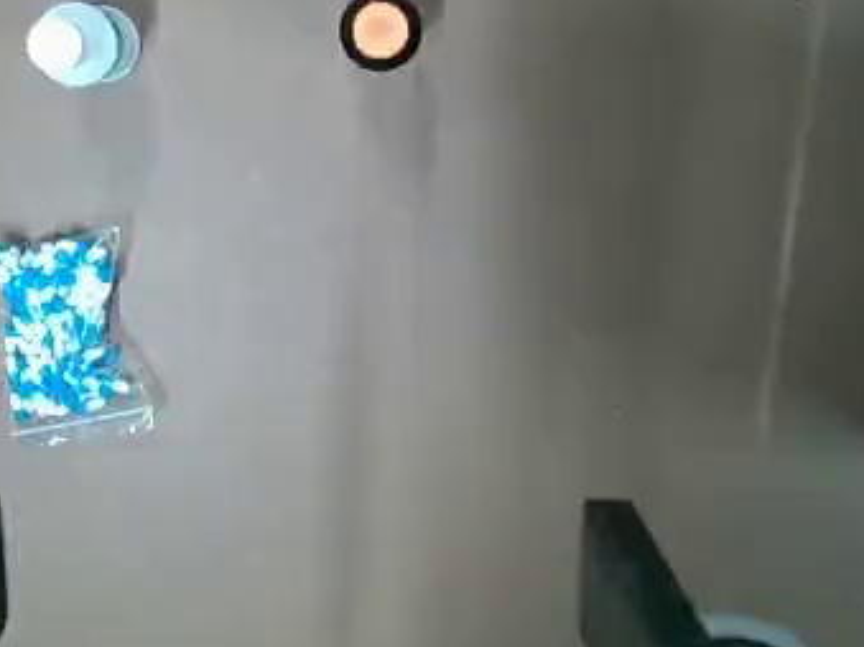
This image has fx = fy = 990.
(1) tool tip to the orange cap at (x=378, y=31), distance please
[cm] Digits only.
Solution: 37.6
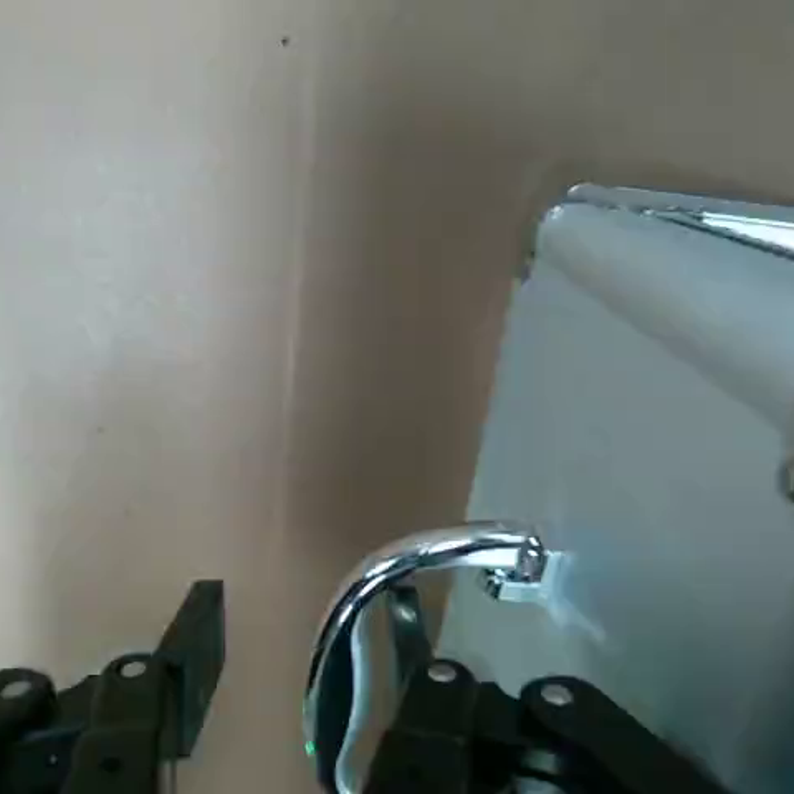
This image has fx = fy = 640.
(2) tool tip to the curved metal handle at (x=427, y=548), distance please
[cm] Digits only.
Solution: 3.5
